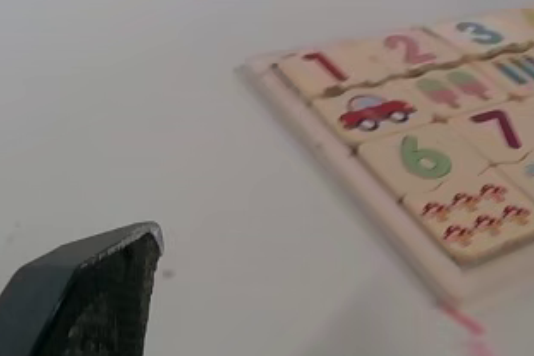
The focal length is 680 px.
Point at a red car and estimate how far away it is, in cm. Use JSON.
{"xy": [370, 112], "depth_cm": 23.3}
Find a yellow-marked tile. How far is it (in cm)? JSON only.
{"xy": [416, 160], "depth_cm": 21.5}
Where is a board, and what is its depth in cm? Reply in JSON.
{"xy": [492, 139], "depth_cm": 22.8}
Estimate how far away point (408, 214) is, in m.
0.198
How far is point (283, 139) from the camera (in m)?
0.222
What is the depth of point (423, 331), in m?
0.167
